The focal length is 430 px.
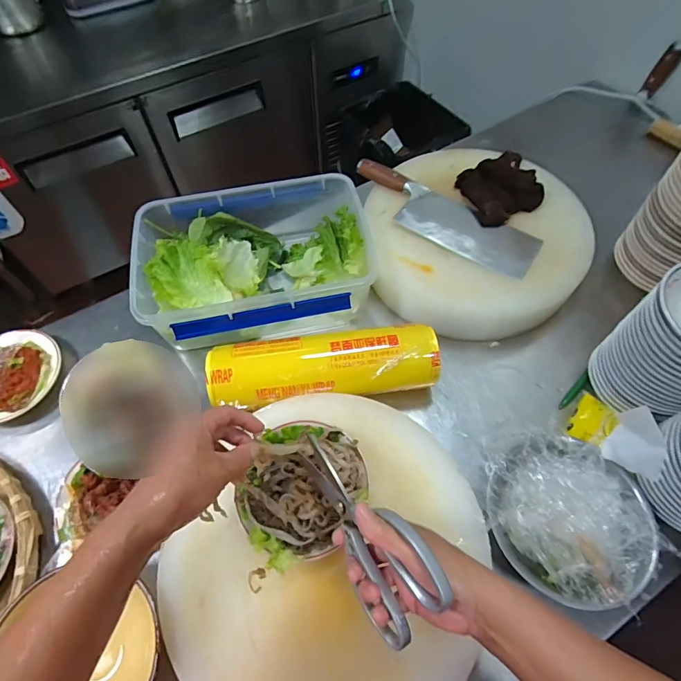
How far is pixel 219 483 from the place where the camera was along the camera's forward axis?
336 millimetres

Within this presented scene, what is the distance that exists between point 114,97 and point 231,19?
385 millimetres

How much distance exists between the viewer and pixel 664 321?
0.439 metres

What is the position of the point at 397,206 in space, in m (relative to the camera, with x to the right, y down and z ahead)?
(0.091, -0.214, 0.683)

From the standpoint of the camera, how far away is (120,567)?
27.7 cm

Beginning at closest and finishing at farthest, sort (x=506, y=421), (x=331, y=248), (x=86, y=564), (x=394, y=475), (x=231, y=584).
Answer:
(x=86, y=564) → (x=231, y=584) → (x=394, y=475) → (x=506, y=421) → (x=331, y=248)

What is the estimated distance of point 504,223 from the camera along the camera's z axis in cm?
64.7

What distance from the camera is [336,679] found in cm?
41.1

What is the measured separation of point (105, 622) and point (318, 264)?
56.1 cm

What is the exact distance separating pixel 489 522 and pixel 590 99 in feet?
2.805

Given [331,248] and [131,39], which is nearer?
[331,248]

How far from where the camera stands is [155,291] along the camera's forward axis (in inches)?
24.43

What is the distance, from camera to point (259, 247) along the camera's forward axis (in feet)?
2.328

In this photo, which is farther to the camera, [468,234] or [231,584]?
[468,234]

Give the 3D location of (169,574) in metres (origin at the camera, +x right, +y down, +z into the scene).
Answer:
(-0.184, 0.251, 0.457)

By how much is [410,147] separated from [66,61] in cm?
102.9

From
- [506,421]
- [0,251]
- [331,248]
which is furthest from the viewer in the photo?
[0,251]

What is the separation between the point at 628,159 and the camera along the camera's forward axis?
2.763 feet

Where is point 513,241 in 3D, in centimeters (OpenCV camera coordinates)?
(26.1, -15.0, 64.5)

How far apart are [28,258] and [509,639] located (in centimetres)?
148.0

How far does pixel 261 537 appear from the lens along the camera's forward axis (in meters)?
0.442

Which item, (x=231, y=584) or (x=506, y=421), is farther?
(x=506, y=421)

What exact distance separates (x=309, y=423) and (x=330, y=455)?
0.050m
